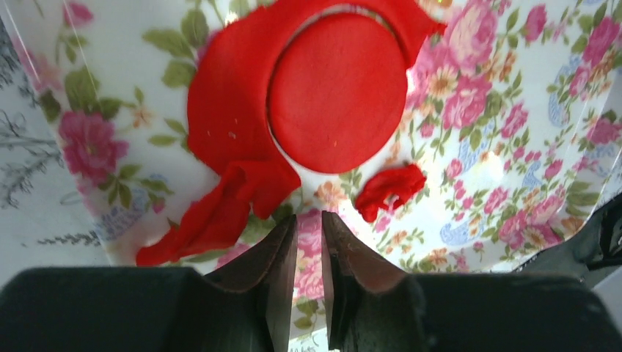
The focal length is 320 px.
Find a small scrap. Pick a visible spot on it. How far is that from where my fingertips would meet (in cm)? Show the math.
Where the fingertips would meet: pixel (307, 219), depth ~ 14.9 cm
Small scrap: pixel (390, 189), depth ~ 15.8 cm
Forward = object depth - fingertip depth = 15.8 - 14.9 = 0.9 cm
Right of the fingertips ~ 4.1 cm
Down from the fingertips ~ -1.4 cm
Straight-line distance = sqrt(forward**2 + right**2 + down**2) = sqrt(0.9**2 + 4.1**2 + (-1.4)**2) = 4.4 cm
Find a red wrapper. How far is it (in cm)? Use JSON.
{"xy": [337, 92], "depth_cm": 12.5}
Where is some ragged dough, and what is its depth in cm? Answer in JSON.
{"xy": [227, 117], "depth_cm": 11.8}
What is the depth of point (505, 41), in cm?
15.1
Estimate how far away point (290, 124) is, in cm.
12.4
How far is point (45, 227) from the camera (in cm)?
11.6
